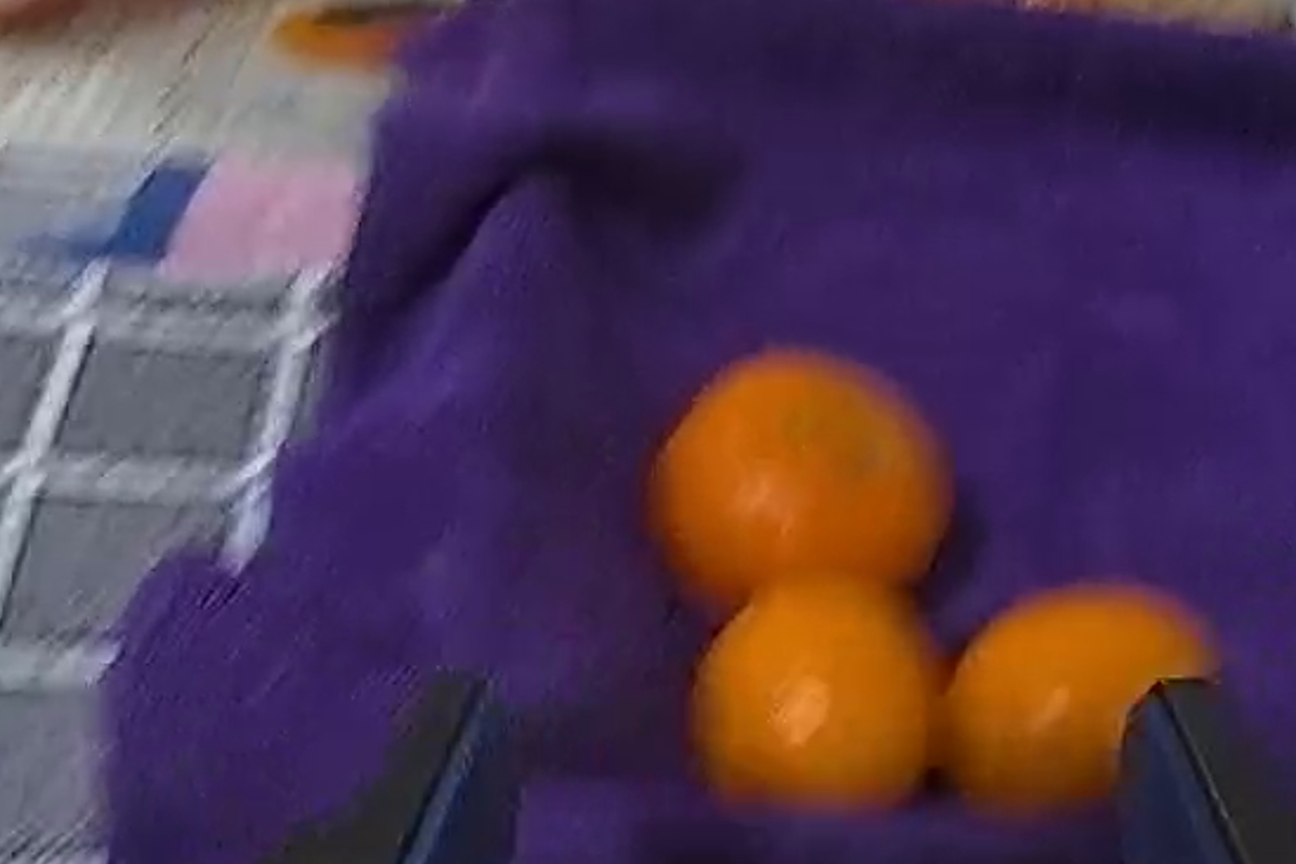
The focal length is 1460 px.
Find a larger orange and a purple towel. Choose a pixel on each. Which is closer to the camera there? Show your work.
Larger orange: pixel (796, 466), depth: about 20.6 cm
Purple towel: pixel (1176, 284), depth: about 30.5 cm
Comparison: 20.6 < 30.5
Closer: larger orange
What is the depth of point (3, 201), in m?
0.261
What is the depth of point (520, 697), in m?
0.165
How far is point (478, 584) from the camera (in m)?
0.177
